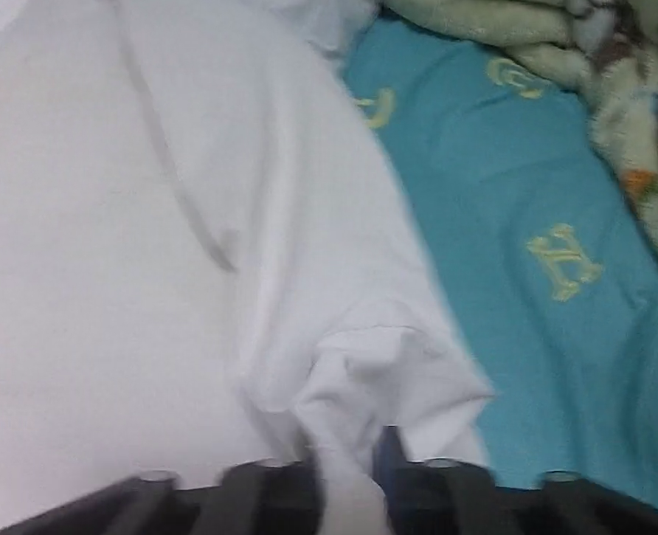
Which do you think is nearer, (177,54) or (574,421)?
(574,421)

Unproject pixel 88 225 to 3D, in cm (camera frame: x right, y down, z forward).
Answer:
(-9.7, -1.8, 20.6)

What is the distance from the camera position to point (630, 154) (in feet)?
1.255

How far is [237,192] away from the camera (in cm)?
23.3

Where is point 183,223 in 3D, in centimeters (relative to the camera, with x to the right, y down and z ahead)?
(-5.9, -1.8, 21.8)

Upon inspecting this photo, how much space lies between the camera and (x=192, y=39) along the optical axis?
1.017 ft

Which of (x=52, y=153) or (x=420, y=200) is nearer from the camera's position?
(x=52, y=153)

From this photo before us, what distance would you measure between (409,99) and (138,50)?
0.199m

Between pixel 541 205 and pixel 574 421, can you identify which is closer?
pixel 574 421

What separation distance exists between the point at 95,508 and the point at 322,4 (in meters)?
0.427

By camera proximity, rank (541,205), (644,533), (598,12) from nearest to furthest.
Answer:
(644,533), (541,205), (598,12)

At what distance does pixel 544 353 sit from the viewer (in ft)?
0.859

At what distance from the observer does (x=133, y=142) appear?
24.4 cm

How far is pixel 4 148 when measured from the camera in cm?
22.4

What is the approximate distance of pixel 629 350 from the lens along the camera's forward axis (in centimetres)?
28.7

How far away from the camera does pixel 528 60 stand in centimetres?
49.0

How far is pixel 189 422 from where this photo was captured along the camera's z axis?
16.5 cm

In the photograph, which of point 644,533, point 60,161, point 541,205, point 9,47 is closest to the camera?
point 644,533

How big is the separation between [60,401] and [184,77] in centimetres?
19.2

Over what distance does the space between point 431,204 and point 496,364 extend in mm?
111

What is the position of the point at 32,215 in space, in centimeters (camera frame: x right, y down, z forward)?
(-12.3, -2.3, 20.4)

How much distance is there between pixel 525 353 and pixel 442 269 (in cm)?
6.1

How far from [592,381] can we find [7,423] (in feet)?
0.885
